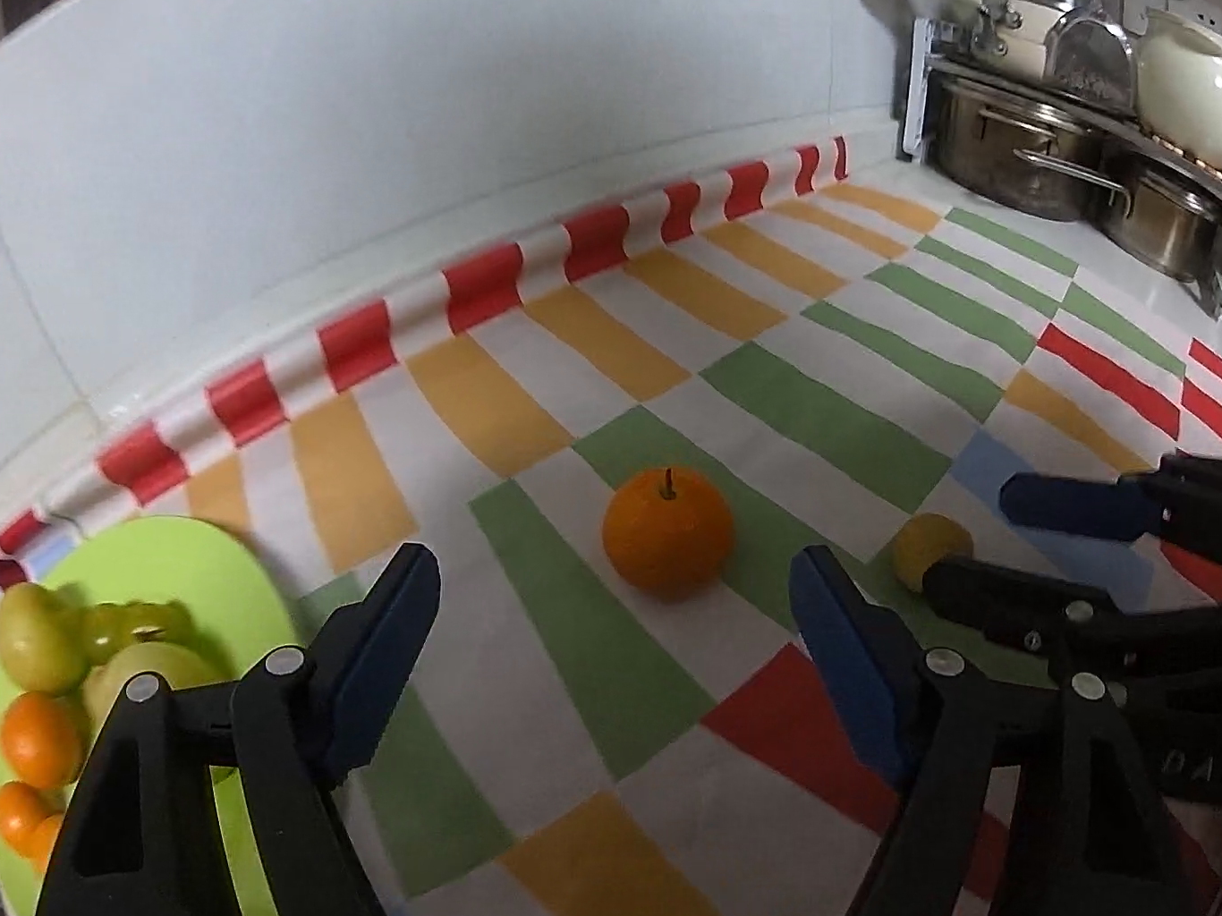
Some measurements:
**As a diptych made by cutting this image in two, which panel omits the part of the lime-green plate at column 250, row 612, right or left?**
right

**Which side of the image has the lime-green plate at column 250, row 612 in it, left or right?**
left

